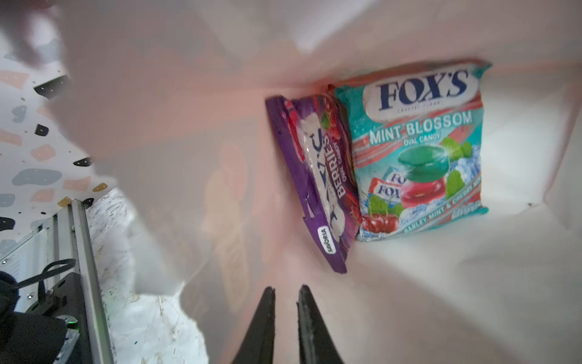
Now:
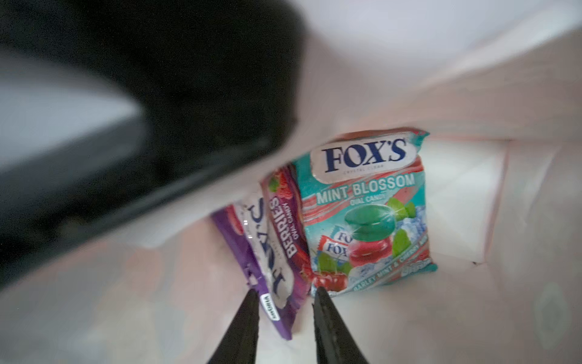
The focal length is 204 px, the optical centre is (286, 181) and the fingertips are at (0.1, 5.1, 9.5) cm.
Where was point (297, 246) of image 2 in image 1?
[346, 188]
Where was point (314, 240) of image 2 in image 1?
[364, 182]
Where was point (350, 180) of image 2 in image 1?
[404, 119]
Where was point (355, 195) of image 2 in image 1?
[408, 135]
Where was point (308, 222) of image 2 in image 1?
[358, 164]
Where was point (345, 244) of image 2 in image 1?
[398, 185]
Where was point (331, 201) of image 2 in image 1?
[384, 141]
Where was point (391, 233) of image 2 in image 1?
[445, 174]
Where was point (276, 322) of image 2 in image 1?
[332, 255]
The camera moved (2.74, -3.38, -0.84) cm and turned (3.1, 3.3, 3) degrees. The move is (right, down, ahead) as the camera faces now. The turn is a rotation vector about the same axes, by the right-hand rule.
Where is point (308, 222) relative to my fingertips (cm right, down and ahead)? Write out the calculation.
Same point in image 1: (358, 164)
Lens distortion: small, but non-square pixels can throw off triangulation
Depth ~ 15.5 cm
Right of the camera ~ 1.6 cm
Down from the camera ~ 2.9 cm
From the fingertips = (right, down, depth) - fingertips = (1.6, 2.9, 15.5) - (0.1, 5.1, 9.5) = (1.5, -2.2, 6.0) cm
Is that point where the fingertips would close? no
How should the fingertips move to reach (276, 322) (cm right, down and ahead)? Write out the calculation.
Same point in image 1: (332, 255)
Lens distortion: small, but non-square pixels can throw off triangulation
Depth ~ 13.7 cm
Right of the camera ~ -0.6 cm
Down from the camera ~ 8.8 cm
From the fingertips = (right, down, depth) - fingertips = (-0.6, 8.8, 13.7) - (0.1, 5.1, 9.5) = (-0.7, 3.7, 4.2) cm
Is that point where the fingertips would close? no
